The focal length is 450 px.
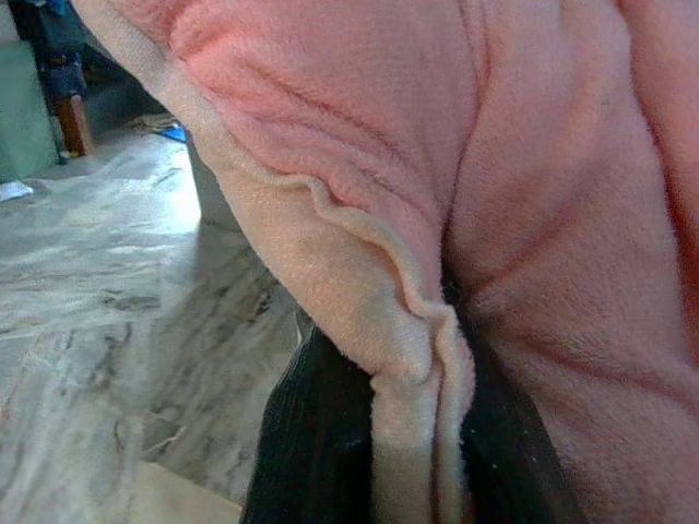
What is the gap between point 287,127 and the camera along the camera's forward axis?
2.71 inches

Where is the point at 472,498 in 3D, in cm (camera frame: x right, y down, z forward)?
(1.5, 3.0, 5.7)

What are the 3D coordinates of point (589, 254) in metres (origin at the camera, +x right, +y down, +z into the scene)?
(0.042, -0.001, 0.079)

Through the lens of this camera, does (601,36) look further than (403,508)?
Yes

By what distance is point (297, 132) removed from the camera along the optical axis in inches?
2.69

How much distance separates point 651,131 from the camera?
0.281 ft

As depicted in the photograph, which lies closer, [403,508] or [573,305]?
[403,508]

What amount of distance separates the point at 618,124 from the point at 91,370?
4.279ft

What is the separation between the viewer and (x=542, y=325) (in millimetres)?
79

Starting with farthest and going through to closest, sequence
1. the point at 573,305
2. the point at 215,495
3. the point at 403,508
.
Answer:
the point at 215,495
the point at 573,305
the point at 403,508

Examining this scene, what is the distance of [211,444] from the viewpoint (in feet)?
3.239

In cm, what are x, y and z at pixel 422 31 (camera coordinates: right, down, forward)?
(1.2, -3.9, 7.5)

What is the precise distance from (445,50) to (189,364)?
1217 mm

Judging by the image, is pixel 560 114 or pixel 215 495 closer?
pixel 560 114

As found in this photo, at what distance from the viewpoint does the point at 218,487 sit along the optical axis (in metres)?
0.914

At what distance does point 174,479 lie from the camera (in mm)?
921

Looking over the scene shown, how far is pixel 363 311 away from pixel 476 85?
0.165ft

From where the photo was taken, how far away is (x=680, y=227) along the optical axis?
0.083 meters

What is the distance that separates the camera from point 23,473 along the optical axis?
914mm

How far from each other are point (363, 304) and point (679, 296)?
6.2 cm

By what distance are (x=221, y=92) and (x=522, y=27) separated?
0.187 feet

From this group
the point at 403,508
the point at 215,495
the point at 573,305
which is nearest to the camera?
the point at 403,508

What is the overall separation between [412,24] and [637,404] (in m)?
0.074
